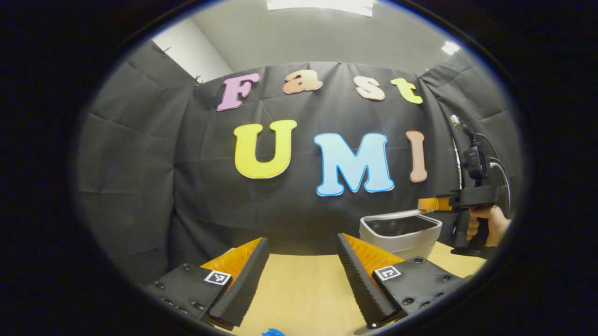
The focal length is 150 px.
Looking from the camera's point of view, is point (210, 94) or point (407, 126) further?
point (210, 94)

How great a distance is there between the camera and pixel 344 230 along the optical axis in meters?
0.689

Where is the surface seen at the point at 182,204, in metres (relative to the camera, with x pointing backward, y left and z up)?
(-0.768, 0.773, -0.240)

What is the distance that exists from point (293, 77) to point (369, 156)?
79.6 centimetres

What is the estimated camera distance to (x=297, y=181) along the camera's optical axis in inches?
28.40

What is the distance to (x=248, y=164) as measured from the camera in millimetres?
753

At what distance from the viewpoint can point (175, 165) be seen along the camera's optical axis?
0.794 meters

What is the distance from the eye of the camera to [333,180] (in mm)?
705

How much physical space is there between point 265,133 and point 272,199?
408 millimetres

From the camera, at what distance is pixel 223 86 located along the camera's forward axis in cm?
88.1

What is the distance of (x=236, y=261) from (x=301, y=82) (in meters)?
1.088

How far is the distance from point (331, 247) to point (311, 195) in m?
0.349

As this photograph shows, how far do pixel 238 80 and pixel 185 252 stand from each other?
1570mm

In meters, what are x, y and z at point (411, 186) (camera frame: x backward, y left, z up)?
(-0.675, -0.661, -0.092)

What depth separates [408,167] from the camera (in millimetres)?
688

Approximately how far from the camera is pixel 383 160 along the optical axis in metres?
0.692

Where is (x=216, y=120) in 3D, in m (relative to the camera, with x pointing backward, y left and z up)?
(-0.823, 0.530, 0.393)

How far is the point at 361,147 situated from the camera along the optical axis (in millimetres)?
707

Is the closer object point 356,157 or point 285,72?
point 356,157

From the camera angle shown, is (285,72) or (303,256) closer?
(303,256)

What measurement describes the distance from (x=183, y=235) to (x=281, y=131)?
105.3cm
